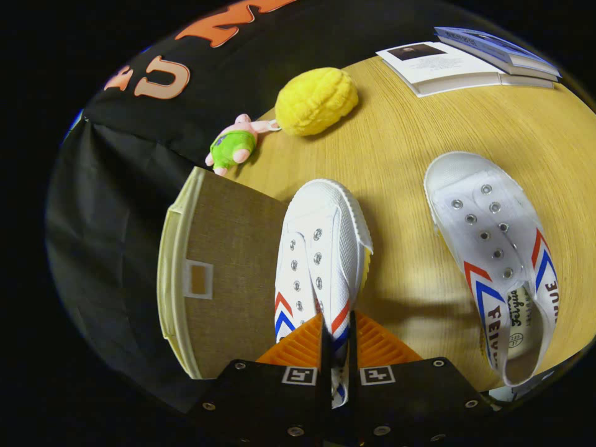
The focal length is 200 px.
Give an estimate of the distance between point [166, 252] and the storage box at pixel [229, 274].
7.4 inches
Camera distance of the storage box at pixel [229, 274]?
7.8 inches
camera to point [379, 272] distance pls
7.7 inches
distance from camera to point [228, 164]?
20.5 inches
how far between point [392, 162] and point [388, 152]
0.8 inches
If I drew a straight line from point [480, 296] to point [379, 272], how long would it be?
4.6 inches
